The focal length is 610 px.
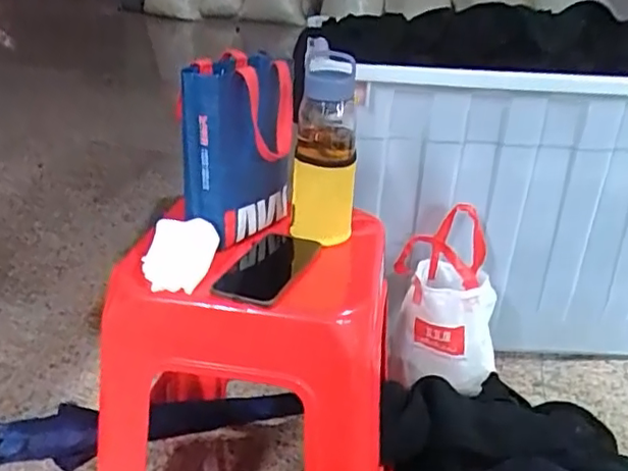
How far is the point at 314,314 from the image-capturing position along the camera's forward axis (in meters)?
0.647

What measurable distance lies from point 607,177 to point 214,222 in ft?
2.617

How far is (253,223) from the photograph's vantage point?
76.4cm

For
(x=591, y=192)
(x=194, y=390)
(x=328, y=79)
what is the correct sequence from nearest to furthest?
(x=328, y=79) < (x=194, y=390) < (x=591, y=192)

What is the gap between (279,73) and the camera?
683 mm

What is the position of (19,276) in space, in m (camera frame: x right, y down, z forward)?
(-0.712, 0.100, 1.476)

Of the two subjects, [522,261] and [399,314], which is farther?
[522,261]

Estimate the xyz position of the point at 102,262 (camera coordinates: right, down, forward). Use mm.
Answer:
(-553, 71, 1593)

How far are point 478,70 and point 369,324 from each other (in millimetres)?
555

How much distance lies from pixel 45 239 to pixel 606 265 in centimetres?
137.7

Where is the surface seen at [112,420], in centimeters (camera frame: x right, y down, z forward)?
(-24.1, 22.2, 73.0)

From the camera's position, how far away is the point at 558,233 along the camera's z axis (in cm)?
121.4

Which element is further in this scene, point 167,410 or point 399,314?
point 399,314

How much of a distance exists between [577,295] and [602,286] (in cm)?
5.0

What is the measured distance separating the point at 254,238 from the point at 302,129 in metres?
0.149

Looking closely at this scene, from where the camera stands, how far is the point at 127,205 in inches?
71.21

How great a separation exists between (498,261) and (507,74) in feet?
1.292

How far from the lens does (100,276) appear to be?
1.511m

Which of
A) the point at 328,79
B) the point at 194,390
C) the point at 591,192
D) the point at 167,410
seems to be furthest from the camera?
the point at 591,192

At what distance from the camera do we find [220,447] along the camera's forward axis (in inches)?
45.24

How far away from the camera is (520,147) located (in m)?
1.129

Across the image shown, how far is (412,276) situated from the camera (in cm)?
103.8
